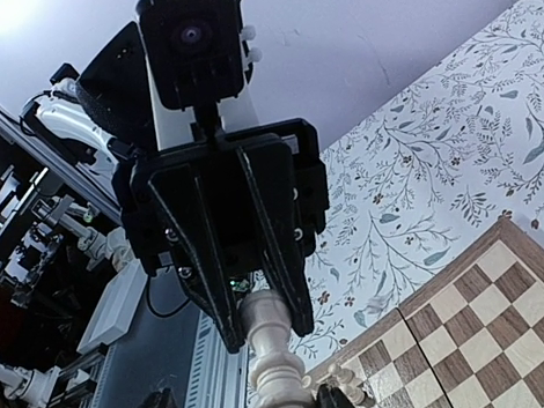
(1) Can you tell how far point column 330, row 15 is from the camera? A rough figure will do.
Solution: Its depth is about 67 cm.
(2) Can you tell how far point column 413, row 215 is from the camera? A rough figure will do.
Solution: Its depth is about 48 cm.
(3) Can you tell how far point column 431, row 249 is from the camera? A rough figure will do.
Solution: Its depth is about 43 cm.
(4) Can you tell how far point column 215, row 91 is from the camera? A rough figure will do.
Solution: Its depth is about 15 cm.
